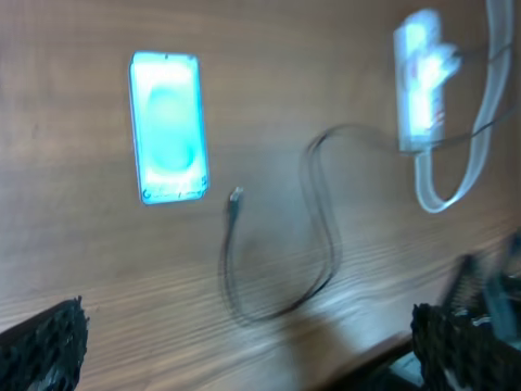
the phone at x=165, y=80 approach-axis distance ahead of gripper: 30.7 centimetres.
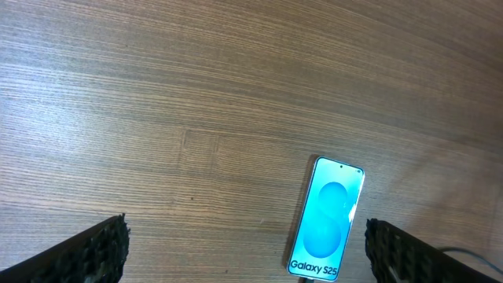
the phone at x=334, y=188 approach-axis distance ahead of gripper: 18.8 centimetres.
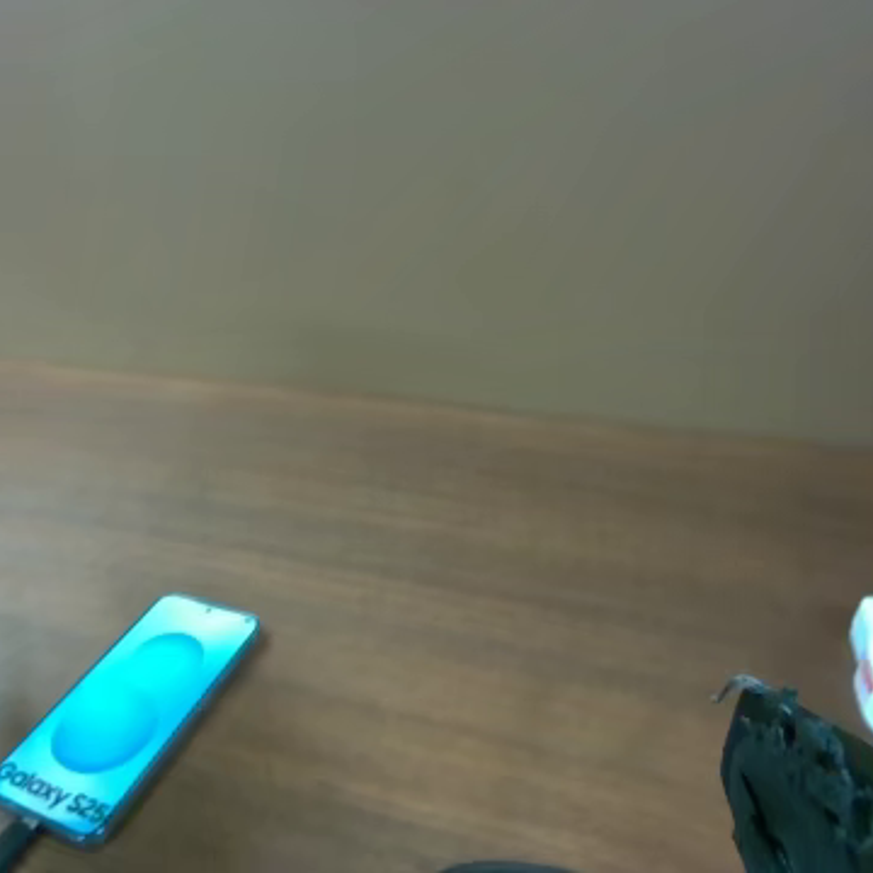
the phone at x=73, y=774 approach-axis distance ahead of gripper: 18.8 centimetres.
